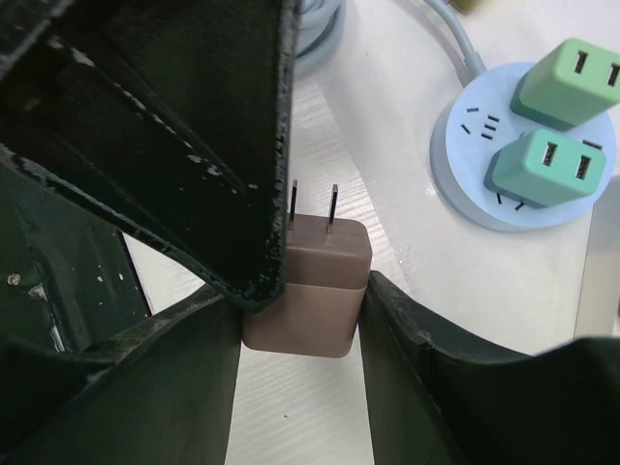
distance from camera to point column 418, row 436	3 in
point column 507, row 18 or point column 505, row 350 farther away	Point column 507, row 18
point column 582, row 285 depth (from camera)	10 in
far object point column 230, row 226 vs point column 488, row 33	Point column 488, row 33
